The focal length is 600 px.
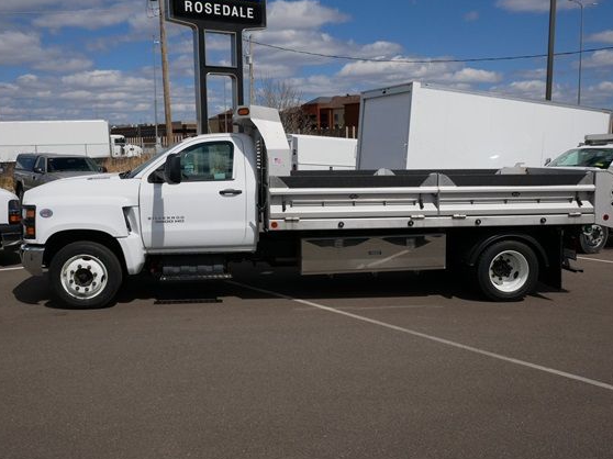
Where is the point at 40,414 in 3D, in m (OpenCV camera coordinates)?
(-1.95, 1.35, 4.40)

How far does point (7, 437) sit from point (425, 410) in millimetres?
2933

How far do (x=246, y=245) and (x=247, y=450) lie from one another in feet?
12.8

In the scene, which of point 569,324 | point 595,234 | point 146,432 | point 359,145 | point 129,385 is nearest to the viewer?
point 146,432

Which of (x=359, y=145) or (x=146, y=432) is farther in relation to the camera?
(x=359, y=145)

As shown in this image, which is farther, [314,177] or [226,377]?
[314,177]

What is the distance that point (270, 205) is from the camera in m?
7.21

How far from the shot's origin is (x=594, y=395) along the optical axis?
480 cm

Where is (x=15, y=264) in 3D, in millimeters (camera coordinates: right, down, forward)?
(-5209, 619, 10741)

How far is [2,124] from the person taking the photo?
39840 mm

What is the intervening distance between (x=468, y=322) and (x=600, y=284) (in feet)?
10.7

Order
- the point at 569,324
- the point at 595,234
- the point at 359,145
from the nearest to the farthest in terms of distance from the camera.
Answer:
the point at 569,324
the point at 595,234
the point at 359,145

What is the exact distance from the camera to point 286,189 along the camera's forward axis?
23.6 feet

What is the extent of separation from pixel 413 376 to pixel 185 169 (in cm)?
385

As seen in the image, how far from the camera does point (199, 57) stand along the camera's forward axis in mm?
12834

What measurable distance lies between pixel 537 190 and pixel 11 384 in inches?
248

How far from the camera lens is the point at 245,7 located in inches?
515

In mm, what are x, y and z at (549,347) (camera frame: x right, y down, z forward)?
(2421, 1174, 6006)

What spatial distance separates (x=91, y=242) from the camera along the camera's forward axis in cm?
724

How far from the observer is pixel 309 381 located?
503 cm

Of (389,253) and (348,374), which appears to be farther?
(389,253)

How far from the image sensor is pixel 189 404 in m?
4.56

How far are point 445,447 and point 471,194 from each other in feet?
14.0
